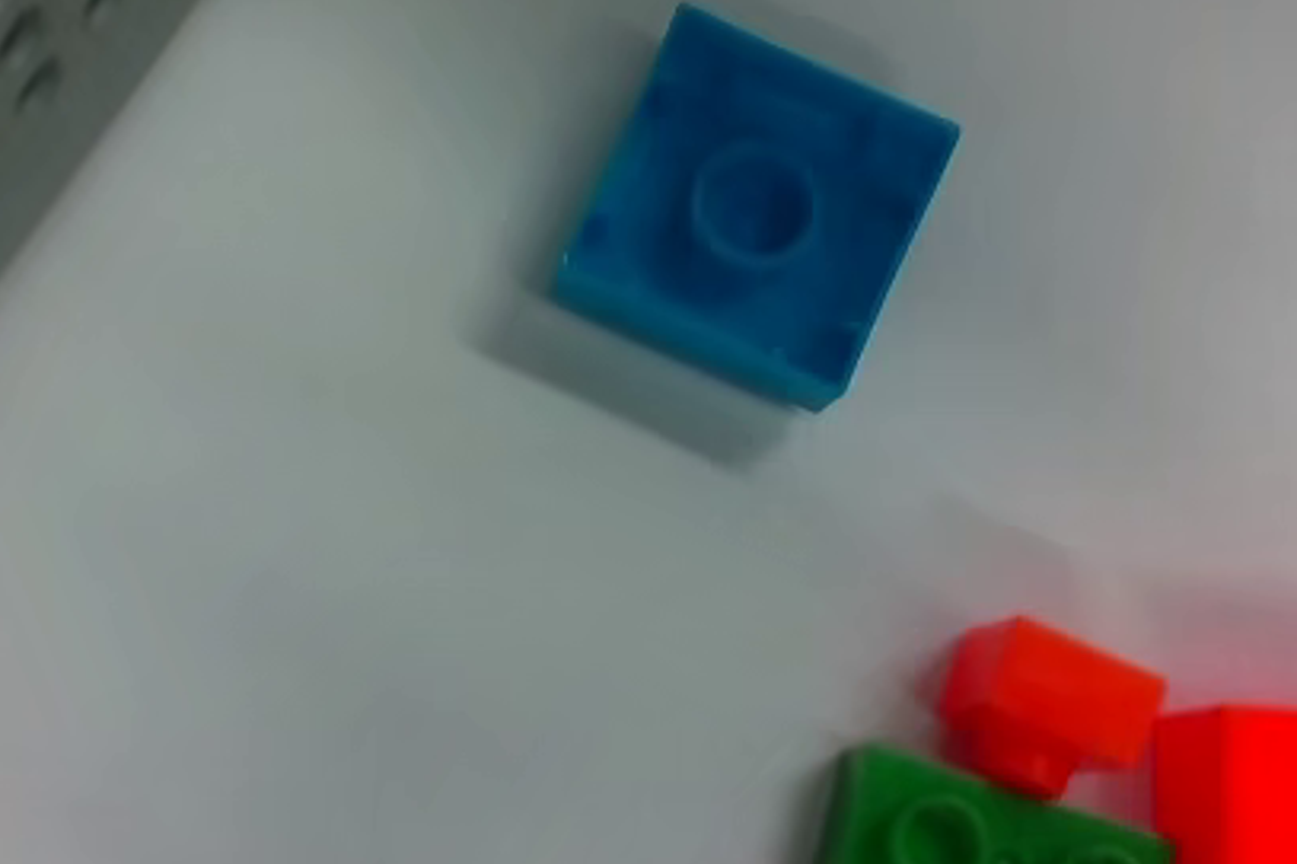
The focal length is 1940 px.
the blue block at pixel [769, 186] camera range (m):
0.200
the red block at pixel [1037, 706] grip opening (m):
0.019
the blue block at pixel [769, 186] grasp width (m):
0.031
